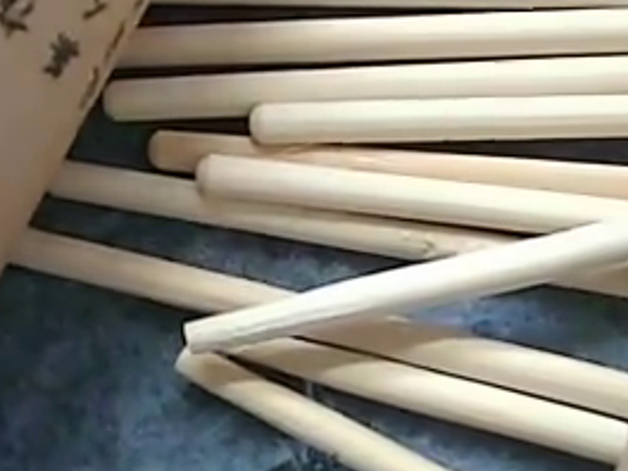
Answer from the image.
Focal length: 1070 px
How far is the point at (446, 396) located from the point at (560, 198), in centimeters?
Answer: roughly 2.8 cm
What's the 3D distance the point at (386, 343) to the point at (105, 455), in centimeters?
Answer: roughly 3.9 cm
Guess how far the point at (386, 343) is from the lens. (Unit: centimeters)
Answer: roughly 13.5 cm
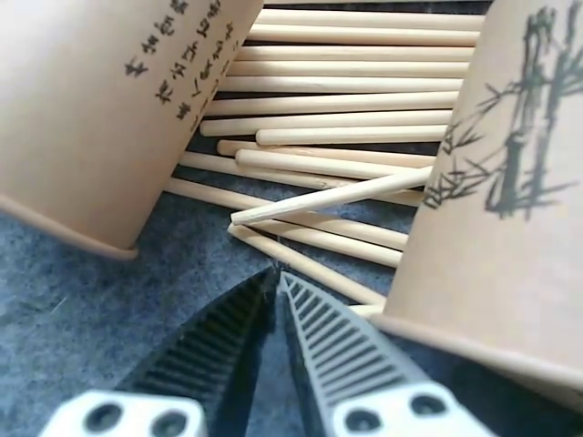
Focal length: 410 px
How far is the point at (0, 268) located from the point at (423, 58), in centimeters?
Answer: roughly 16.4 cm
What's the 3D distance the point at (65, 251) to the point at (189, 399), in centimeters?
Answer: roughly 9.0 cm
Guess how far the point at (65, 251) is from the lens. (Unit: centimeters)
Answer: roughly 14.4 cm
